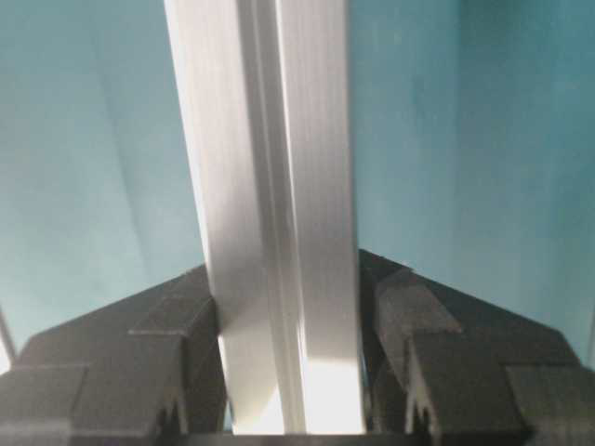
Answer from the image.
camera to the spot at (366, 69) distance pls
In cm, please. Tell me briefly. In this image, the depth of the spot at (366, 69) is roughly 37.0 centimetres.
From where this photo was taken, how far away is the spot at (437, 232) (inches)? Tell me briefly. Seen from the camera, the spot at (437, 232) lies at a depth of 16.5 inches.
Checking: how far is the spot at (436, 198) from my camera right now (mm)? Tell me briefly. The spot at (436, 198) sits 406 millimetres from the camera.
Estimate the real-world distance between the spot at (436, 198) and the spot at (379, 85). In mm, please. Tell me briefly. The spot at (436, 198) and the spot at (379, 85) sit about 86 millimetres from each other.
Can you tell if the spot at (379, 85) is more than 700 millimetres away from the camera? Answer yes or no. No
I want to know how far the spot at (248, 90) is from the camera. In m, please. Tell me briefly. The spot at (248, 90) lies at roughly 0.104 metres from the camera.
